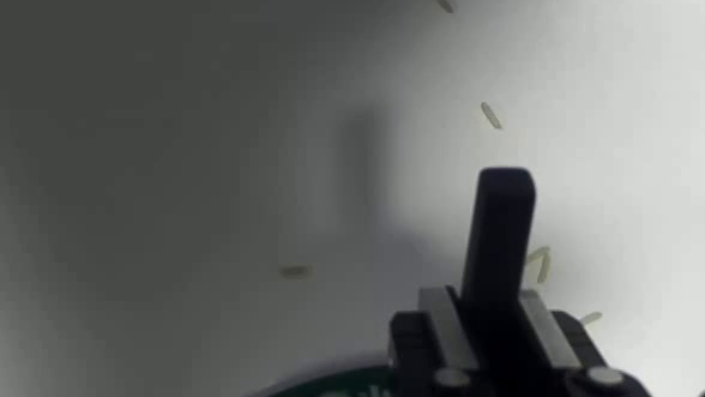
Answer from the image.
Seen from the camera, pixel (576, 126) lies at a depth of 21.1 centimeters.
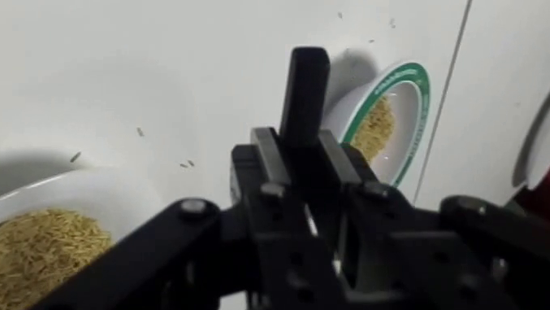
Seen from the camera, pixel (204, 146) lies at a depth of 38.2 centimeters.
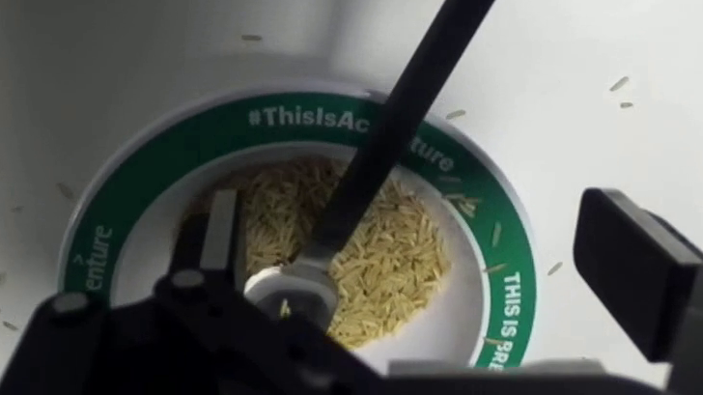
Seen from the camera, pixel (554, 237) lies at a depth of 28.2 centimeters.
